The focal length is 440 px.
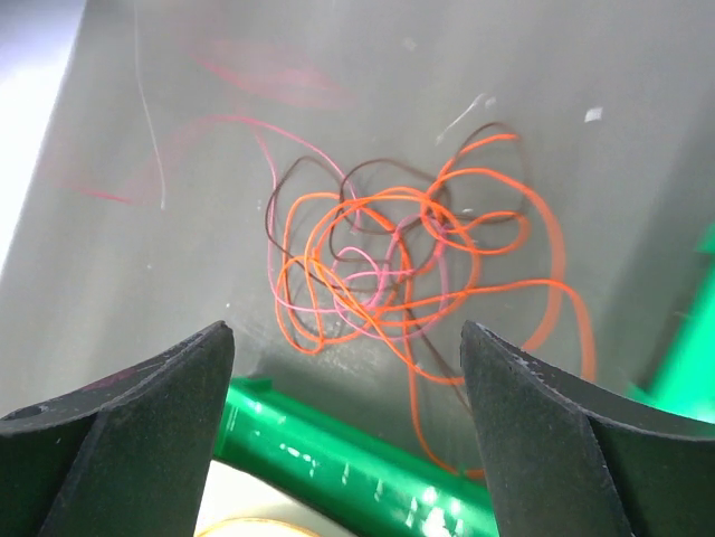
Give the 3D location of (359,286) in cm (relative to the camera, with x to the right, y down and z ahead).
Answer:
(0.1, 1.0, 31.2)

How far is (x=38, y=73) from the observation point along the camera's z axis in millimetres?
544

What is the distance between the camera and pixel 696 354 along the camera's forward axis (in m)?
0.22

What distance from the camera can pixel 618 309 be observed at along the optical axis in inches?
9.46

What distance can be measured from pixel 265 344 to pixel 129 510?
0.873 feet

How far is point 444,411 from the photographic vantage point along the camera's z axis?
27.6cm

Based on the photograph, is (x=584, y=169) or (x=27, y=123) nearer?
(x=584, y=169)

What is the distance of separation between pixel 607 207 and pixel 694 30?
0.11 meters

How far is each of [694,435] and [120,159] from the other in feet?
1.67

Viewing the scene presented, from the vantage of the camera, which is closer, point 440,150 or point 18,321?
point 440,150

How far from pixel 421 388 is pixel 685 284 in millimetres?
158

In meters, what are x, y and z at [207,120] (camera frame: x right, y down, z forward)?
(-0.137, -0.139, 0.399)

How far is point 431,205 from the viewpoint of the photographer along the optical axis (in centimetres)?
29.4

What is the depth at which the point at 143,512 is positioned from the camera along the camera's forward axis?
0.277ft

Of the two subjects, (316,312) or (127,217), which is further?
(127,217)

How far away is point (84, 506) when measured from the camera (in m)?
0.07

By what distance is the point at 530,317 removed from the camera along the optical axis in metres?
0.26

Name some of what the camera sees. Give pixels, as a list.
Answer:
- pink strand (240, 119)
